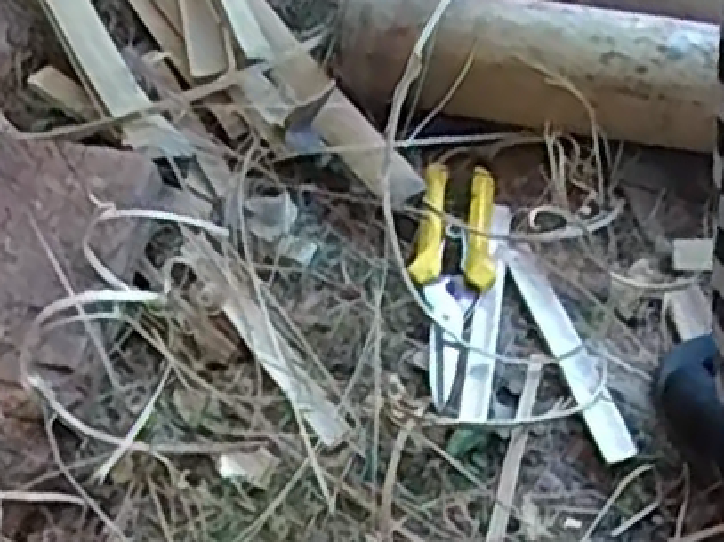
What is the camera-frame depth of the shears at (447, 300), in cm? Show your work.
Edges: (445, 164), (436, 407)
Physical span parallel to the image plane: about 15.5 cm
Span in the image = sqrt((445 - 436)^2 + (407 - 164)^2) = 243 px
Focal length: about 1100 px
Distance from the camera = focal length * physical span / span in the image = 1100 * 15.5 / 243 = 70.2 cm
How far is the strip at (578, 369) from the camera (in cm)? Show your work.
Edges: (518, 248), (624, 461)
Physical span parallel to the image plane: about 15.1 cm
Span in the image = sqrt((624 - 518)^2 + (461 - 248)^2) = 238 px
Distance from the camera = focal length * physical span / span in the image = 1100 * 15.1 / 238 = 69.8 cm
